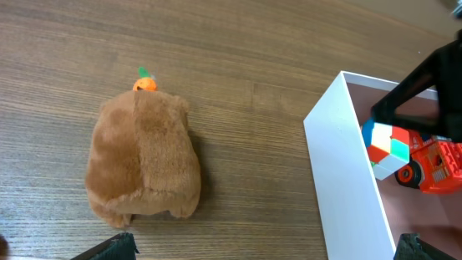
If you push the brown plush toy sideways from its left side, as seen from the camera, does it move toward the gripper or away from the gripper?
toward the gripper
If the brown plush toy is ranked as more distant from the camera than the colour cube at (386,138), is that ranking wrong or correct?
wrong
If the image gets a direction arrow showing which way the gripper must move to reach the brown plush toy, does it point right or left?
left
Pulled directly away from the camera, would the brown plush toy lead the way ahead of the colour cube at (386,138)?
no
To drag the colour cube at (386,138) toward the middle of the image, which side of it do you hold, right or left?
left
